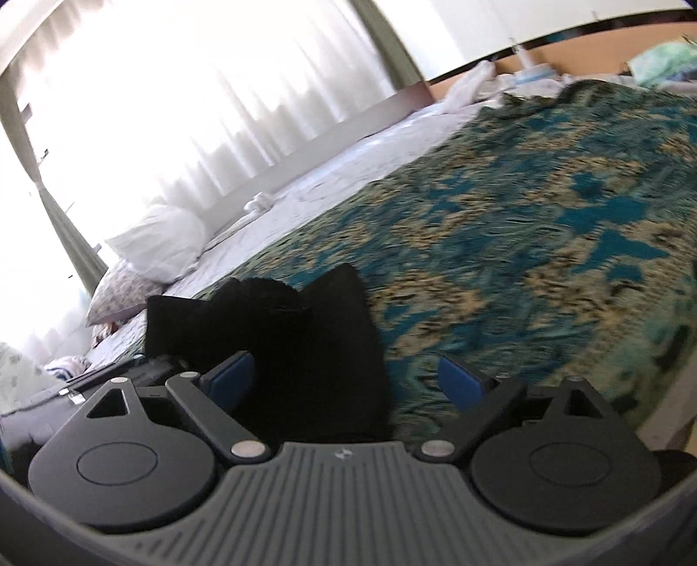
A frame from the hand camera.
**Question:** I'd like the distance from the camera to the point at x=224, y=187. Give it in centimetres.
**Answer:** I'd say 168.5cm.

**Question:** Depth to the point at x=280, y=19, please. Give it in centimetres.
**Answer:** It's about 139.1cm away.

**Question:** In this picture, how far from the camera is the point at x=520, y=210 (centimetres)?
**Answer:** Approximately 26.7cm.

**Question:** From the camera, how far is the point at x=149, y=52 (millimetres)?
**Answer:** About 1311mm.

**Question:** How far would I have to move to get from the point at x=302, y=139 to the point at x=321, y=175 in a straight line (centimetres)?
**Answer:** Somewhere around 51.8cm.

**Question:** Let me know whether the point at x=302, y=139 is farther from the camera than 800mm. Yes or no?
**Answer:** Yes.

